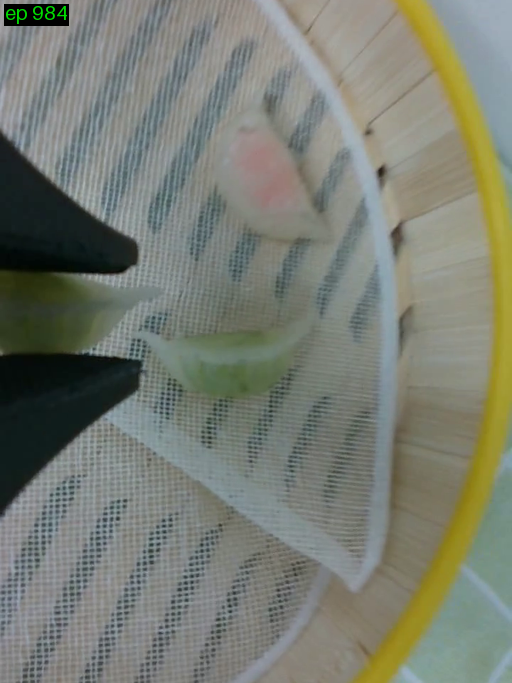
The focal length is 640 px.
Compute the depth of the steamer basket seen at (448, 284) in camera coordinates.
193 mm
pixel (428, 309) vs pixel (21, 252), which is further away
pixel (428, 309)
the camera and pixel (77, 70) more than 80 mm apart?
yes
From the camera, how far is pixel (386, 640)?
161 mm
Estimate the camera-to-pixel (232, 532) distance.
190 mm
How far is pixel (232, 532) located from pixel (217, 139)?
117 mm
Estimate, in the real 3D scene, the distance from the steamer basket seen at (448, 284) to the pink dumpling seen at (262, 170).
66 mm
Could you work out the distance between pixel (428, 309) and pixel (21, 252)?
145 mm
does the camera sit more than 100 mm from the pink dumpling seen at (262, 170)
yes
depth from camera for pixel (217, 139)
192 mm
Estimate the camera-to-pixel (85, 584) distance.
181 mm
